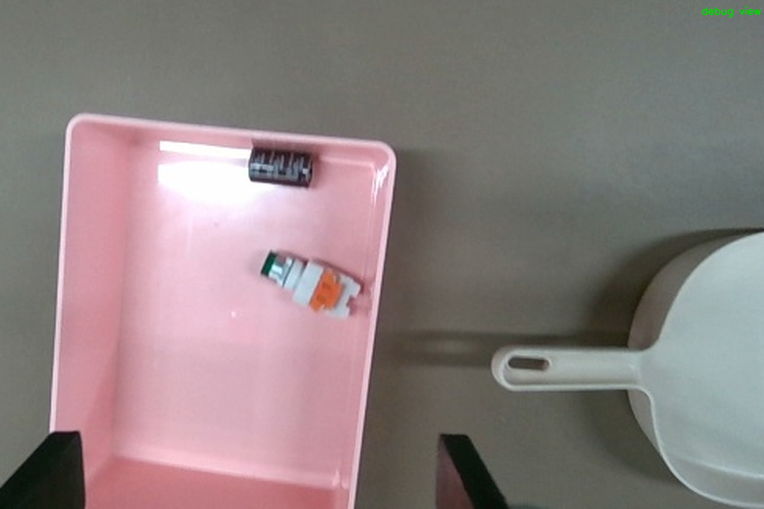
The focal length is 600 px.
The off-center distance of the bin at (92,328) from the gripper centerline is 0.165 meters left.
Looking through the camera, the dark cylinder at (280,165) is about 0.505 meters away.
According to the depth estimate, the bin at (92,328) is 0.511 meters from the camera.
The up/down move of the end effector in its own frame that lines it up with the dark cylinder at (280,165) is 0.097 meters up.
